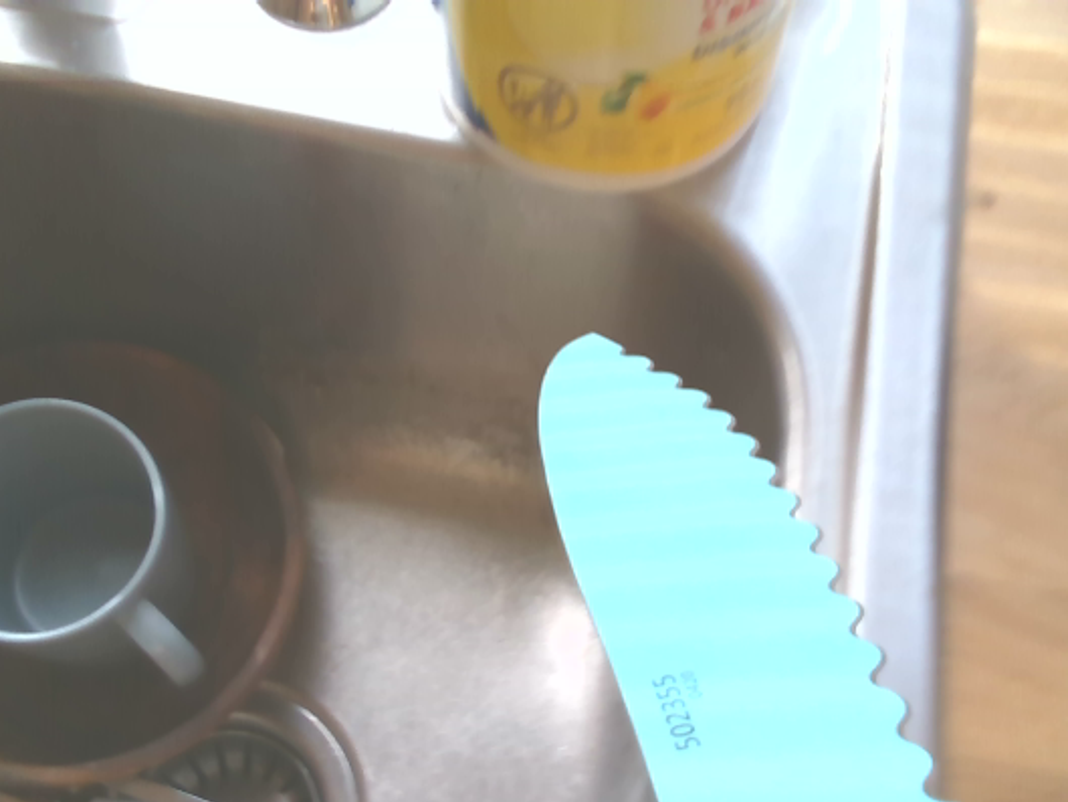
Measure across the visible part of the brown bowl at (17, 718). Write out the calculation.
Actual size ~ 17.2 cm
Edges: (82, 346), (82, 784)
Apparent size = 784 - 346 = 438 px
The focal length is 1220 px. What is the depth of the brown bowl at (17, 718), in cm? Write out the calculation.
Distance = focal length * actual size / apparent size = 1220 * 17.2 / 438 = 47.9 cm
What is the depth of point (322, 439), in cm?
53.6
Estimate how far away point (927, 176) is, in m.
0.360
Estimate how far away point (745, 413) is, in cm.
36.9
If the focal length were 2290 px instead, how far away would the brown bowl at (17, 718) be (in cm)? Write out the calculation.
Distance = focal length * actual size / apparent size = 2290 * 17.2 / 438 = 89.9 cm
